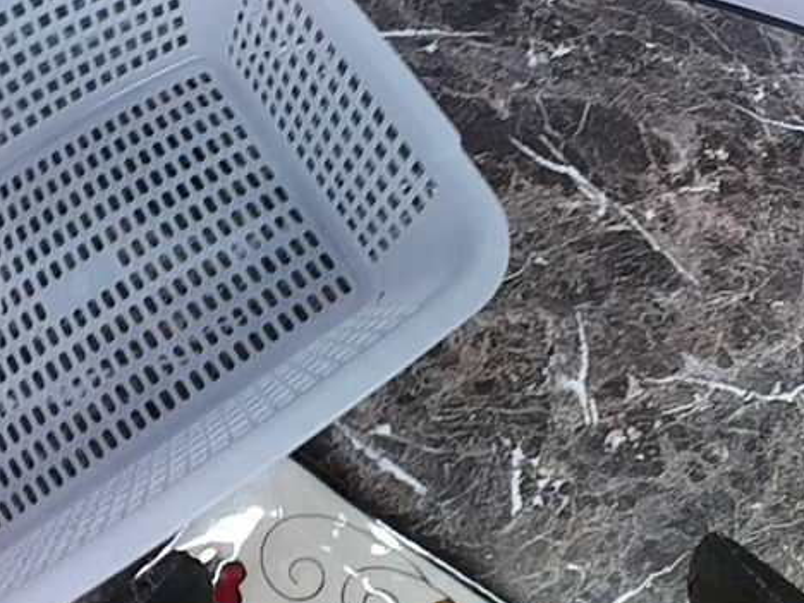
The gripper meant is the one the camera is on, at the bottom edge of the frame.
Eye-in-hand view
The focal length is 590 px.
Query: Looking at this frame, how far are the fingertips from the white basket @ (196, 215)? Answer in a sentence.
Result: The Euclidean distance from the gripper fingertips to the white basket @ (196, 215) is 10.8 inches.
